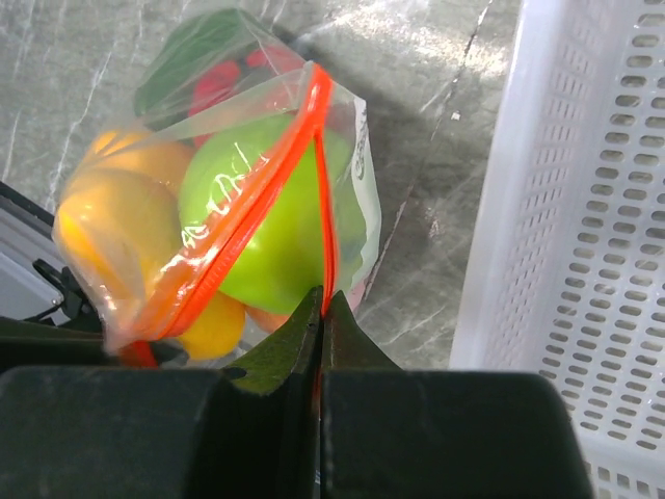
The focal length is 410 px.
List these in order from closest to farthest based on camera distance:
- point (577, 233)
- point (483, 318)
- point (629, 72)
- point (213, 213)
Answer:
point (213, 213) → point (483, 318) → point (629, 72) → point (577, 233)

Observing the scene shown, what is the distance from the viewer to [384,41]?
262 millimetres

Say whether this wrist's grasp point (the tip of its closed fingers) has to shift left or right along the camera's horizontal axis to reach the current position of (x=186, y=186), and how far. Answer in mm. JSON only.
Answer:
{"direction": "left", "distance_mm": 51}

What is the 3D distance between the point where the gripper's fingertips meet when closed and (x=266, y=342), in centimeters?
5.6

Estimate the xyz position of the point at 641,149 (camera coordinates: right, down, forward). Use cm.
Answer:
(16.0, -5.2, 21.5)

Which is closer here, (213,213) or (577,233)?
(213,213)

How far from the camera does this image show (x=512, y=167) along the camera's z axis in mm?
154

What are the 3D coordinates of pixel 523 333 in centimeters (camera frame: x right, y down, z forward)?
(11.3, 5.3, 25.2)

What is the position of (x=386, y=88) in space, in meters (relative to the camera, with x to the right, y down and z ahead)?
(0.030, -0.105, 0.270)

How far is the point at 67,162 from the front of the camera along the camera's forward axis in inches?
17.14

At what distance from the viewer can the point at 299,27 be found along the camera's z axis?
0.28 metres

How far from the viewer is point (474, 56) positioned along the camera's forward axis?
242 millimetres

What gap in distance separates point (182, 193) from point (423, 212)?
0.17 m

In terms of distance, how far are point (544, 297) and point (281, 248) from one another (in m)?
0.18

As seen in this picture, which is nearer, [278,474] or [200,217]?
[278,474]

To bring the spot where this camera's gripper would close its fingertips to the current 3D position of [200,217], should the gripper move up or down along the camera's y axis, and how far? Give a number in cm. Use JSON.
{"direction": "up", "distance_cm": 2.9}

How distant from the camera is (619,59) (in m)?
0.21

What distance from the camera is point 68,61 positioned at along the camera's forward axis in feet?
1.29

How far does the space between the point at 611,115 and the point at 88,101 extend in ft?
1.43

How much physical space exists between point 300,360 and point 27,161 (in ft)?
1.75

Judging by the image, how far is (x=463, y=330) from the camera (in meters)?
0.18

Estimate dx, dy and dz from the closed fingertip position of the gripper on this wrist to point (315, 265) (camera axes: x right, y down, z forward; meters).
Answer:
(-0.004, -0.012, 0.007)

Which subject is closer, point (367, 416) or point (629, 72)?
point (367, 416)

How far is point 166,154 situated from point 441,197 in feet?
0.58

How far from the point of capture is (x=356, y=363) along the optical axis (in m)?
0.08

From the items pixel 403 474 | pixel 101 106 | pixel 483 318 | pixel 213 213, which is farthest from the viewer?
pixel 101 106

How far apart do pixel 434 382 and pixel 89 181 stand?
0.17 meters
